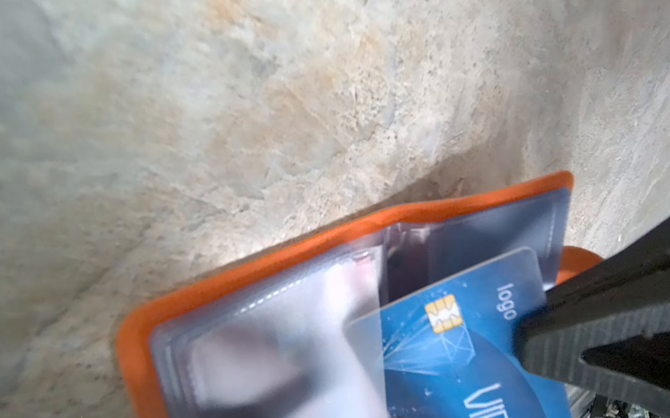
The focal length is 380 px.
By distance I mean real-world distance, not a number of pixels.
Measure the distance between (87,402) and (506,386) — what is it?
0.11 metres

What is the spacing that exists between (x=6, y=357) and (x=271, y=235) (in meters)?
0.05

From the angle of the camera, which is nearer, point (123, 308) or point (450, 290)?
point (123, 308)

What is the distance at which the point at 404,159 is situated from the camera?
11.6cm

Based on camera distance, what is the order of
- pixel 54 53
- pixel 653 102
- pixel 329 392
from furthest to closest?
pixel 653 102
pixel 329 392
pixel 54 53

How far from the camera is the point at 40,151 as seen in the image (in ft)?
0.20

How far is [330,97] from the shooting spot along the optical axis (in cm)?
9.4

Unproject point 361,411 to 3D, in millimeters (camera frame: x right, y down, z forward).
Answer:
(8, 56, 112)

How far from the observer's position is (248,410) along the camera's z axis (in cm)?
9.2

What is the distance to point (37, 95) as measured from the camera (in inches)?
2.36

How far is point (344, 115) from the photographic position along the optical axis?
0.322 ft

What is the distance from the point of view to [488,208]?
12.0 cm

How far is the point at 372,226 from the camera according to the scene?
0.11 metres

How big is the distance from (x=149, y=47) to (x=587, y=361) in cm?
13.0

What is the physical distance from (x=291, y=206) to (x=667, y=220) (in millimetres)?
105

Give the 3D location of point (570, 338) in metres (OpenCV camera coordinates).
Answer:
(0.064, 0.033, 0.104)

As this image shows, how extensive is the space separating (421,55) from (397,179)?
34 millimetres

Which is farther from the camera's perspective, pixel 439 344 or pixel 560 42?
pixel 560 42

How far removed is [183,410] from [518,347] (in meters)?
0.09

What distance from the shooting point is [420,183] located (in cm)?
12.3

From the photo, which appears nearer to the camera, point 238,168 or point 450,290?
point 238,168

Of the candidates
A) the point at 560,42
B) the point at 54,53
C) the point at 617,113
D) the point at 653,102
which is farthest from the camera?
the point at 653,102

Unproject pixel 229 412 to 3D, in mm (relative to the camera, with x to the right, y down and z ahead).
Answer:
(-25, 45, 90)
